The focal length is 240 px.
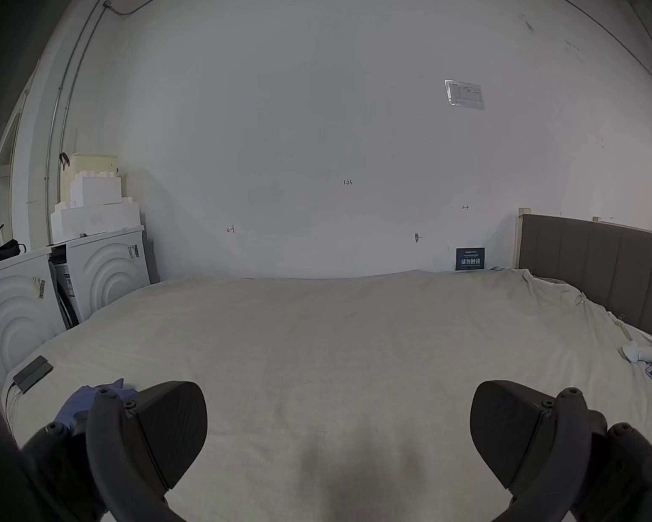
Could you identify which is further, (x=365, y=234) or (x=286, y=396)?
(x=365, y=234)

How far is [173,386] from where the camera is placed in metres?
0.067

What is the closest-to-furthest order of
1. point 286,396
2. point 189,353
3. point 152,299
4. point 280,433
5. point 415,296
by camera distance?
point 280,433, point 286,396, point 189,353, point 415,296, point 152,299

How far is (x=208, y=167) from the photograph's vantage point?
46.73 inches

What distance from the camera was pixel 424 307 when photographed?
28.45 inches

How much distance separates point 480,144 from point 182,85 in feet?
5.920

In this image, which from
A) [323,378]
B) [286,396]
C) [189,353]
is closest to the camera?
[286,396]

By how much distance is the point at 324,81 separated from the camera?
3.354ft

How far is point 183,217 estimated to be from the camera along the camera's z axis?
1265 millimetres

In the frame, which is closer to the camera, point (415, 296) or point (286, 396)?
point (286, 396)

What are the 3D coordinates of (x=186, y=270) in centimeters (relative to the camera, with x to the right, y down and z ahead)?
(-86.8, 5.6, 133.6)

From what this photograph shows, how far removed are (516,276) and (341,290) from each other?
2.664 feet

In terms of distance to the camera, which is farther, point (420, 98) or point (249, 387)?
point (420, 98)

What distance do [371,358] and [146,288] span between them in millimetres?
1178

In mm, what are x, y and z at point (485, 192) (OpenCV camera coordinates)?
(836, -365, 1051)

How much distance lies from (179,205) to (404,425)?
149.8 centimetres

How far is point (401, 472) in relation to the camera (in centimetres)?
22.8

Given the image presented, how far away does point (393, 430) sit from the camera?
11.88 inches

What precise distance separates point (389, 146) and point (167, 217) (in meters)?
1.340

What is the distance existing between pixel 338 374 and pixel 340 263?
0.799 meters

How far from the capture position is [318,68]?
1008 millimetres

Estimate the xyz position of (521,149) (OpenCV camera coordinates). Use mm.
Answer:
(1092, -643, 960)

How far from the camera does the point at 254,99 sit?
1.079 metres
